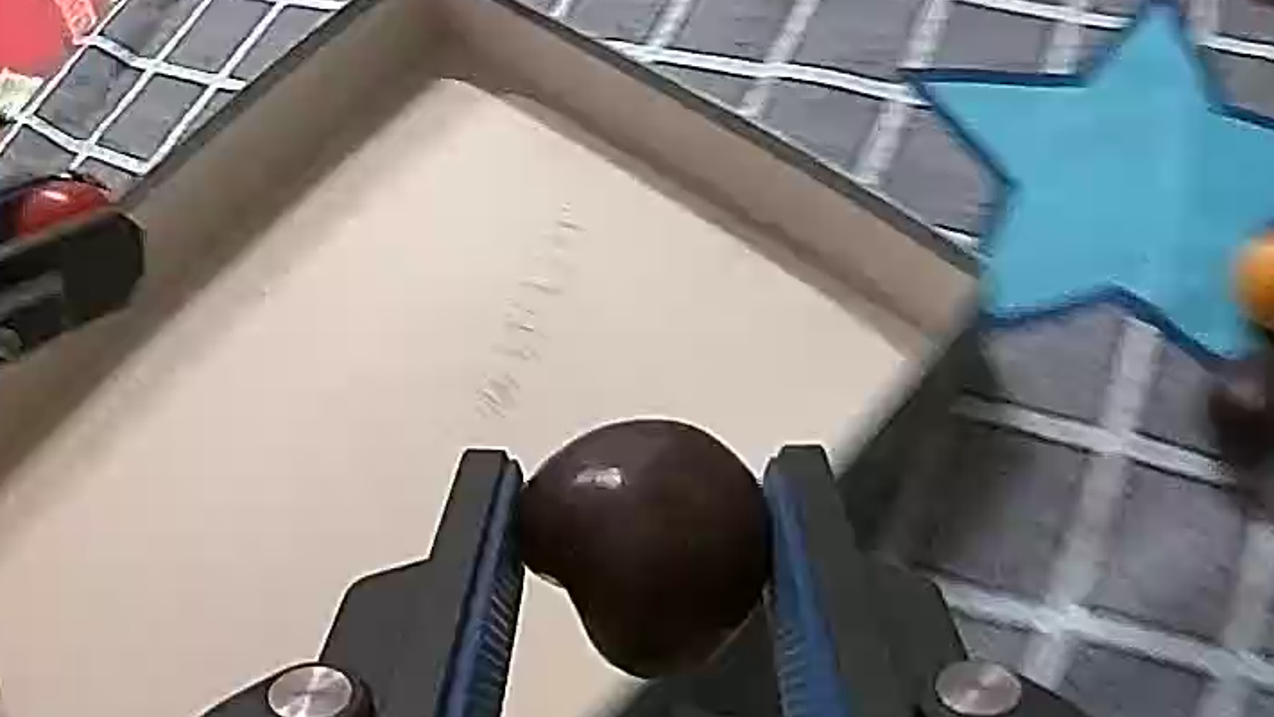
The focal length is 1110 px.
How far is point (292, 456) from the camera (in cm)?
26.9
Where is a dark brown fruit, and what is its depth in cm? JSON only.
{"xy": [649, 535], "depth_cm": 10.9}
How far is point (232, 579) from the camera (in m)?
0.25
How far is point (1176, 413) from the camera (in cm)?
22.1
